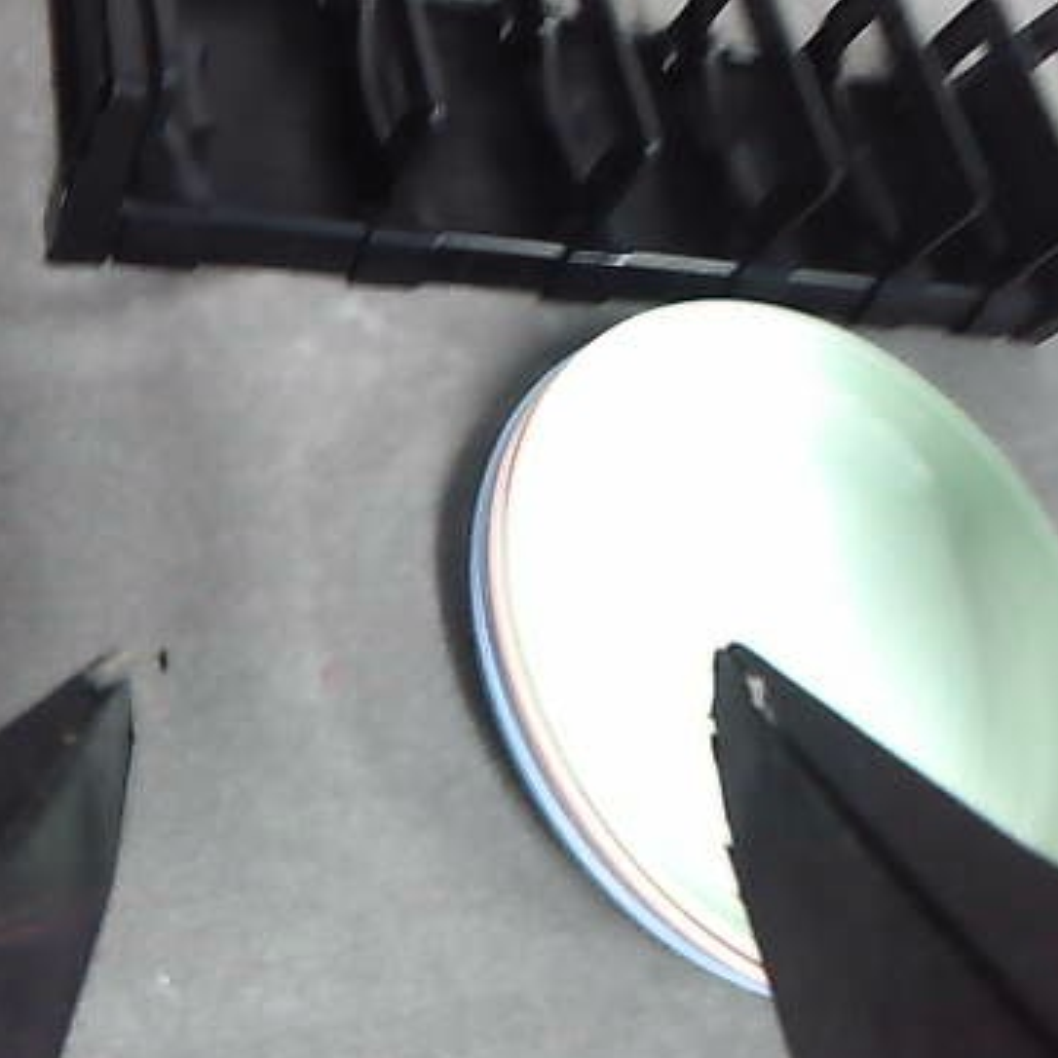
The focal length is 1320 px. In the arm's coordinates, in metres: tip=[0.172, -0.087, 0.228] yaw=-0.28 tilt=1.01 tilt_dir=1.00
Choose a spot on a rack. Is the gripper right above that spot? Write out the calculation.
Rack: at (328, 115)
Where the gripper would land: (28, 1016)
Offset right in the image ≈ 0.048 m
Offset up in the image ≈ 0.260 m
Image right, in the arm's axes = (cos(yaw), sin(yaw)) = (cos(-0.28), sin(-0.28)) = (0.961, -0.276)
Image up, in the arm's axes = (-sin(yaw), cos(yaw)) = (0.276, 0.961)
Move = offset right × image right + offset up × image up = 0.048 × (0.961, -0.276) + 0.260 × (0.276, 0.961) = (0.118, 0.237) m
Goal = tip + move = (0.172, -0.087) + (0.118, 0.237) = (0.290, 0.150) m
Length of the move = √(0.118² + 0.237²) = 0.265 m
Lined up (within 0.02 m)? 0.265 ≥ 0.02, so no
